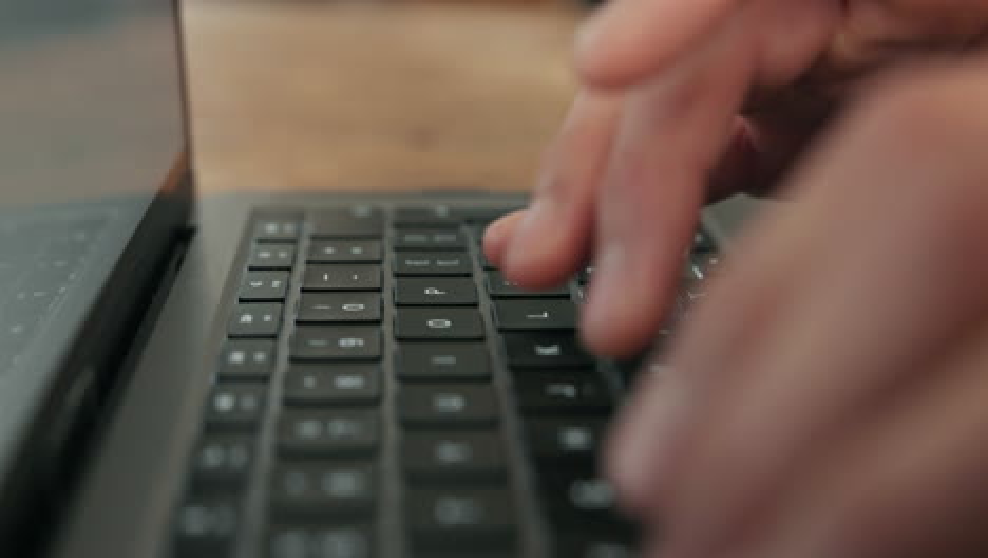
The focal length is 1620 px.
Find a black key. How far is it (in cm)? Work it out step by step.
Location: (461, 518)
Edge pixels: (406, 514), (514, 523)
Size in the image = √((514 − 406)² + (523 − 514)²) = 108 px
Actual size ≈ 1.5 cm
Distance = focal length × actual size ÷ size in the image = 1620 × 1.5 ÷ 108 = 22.5 cm
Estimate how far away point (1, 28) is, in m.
0.246
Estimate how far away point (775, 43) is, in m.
0.288
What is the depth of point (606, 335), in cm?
23.3
